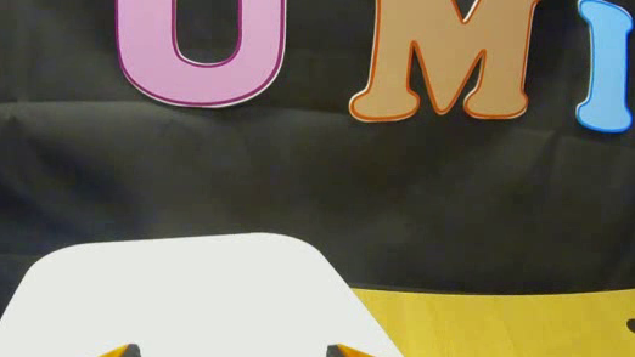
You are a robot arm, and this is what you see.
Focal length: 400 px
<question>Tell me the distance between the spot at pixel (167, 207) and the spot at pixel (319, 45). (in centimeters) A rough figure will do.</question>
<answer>About 39 cm apart.</answer>
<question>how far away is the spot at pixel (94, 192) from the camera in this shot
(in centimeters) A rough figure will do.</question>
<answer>59 cm or so.</answer>
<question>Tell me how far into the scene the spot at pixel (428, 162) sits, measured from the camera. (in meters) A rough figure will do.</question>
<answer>Roughly 0.63 m from the viewpoint.</answer>
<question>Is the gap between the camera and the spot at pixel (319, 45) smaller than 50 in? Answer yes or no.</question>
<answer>Yes.</answer>
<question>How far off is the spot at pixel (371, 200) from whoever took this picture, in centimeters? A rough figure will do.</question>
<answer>That's 65 cm.</answer>
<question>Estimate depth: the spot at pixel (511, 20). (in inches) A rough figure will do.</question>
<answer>It's 21 in away.</answer>
